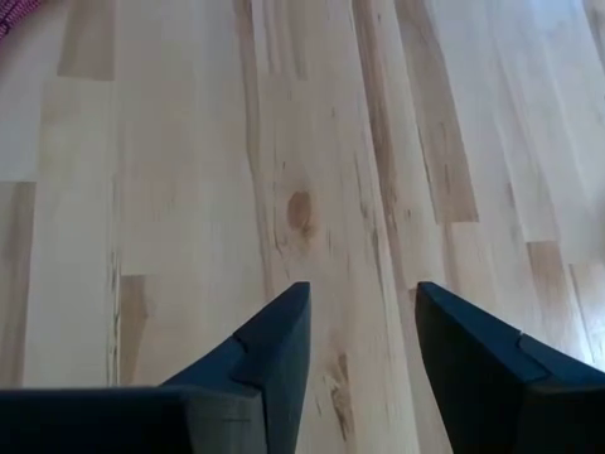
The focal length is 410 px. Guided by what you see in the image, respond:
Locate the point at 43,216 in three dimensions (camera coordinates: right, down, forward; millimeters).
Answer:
(-144, -6, 238)

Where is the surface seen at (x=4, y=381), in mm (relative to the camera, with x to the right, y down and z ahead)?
(-148, 77, 213)

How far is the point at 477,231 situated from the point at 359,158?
0.373 ft

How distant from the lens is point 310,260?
277mm

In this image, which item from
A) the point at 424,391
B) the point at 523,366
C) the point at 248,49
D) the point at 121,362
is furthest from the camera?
the point at 248,49

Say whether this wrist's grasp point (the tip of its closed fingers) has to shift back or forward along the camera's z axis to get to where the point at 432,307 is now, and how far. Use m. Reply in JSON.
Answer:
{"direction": "back", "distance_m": 0.019}

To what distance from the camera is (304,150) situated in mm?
299

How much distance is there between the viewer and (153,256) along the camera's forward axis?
24.9 centimetres

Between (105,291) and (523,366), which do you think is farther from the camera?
(105,291)

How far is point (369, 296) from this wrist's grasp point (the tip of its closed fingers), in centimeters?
17.9

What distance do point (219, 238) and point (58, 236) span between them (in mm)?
88

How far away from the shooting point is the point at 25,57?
26.0 centimetres

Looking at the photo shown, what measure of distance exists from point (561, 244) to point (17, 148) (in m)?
0.411

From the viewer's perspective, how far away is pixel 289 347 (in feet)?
0.245

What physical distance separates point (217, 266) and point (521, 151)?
290mm

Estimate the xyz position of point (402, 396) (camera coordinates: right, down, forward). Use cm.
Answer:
(6.8, 11.4, 27.0)

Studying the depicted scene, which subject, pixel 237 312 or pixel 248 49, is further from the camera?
pixel 248 49

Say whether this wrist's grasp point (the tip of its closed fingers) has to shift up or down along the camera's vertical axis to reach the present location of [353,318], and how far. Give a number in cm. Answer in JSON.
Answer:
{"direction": "down", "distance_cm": 4.3}

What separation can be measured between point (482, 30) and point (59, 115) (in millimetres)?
376

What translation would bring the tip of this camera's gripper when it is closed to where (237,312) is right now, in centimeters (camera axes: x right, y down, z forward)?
(-5.7, 3.4, 14.6)

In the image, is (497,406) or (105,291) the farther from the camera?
(105,291)

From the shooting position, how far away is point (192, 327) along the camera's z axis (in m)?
0.245

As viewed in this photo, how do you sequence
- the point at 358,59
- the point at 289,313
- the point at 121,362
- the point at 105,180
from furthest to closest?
the point at 358,59 → the point at 105,180 → the point at 121,362 → the point at 289,313

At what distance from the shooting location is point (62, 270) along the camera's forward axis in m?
0.234

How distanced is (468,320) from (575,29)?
52.0 cm

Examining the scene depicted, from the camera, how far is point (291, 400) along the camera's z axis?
80mm

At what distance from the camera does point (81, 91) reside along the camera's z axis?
264 millimetres
